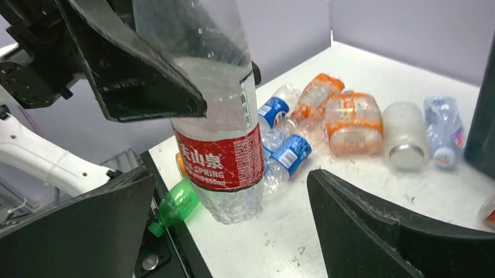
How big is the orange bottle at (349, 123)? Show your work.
True size ≈ 10.2 cm
Endpoints: (327, 125), (382, 122)
Size in the image = sqrt((382 - 327)^2 + (125 - 122)^2) = 55 px
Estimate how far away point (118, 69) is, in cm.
18.2
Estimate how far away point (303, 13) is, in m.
0.857
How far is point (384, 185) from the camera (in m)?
0.513
